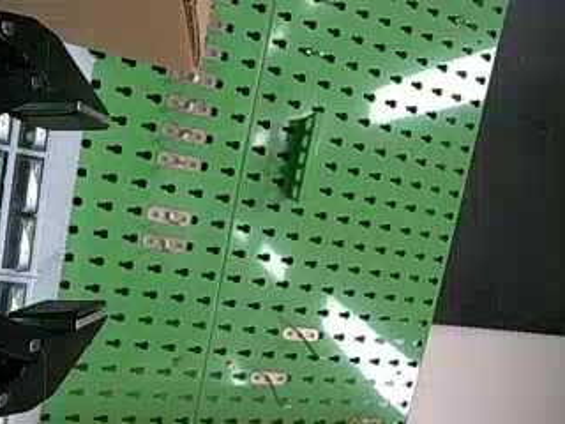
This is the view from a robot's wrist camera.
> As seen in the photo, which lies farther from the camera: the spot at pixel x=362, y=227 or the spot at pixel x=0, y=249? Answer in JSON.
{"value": "spot at pixel x=362, y=227"}
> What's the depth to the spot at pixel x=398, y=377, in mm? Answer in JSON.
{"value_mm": 867}
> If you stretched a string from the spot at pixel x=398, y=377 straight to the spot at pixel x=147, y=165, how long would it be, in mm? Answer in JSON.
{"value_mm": 708}
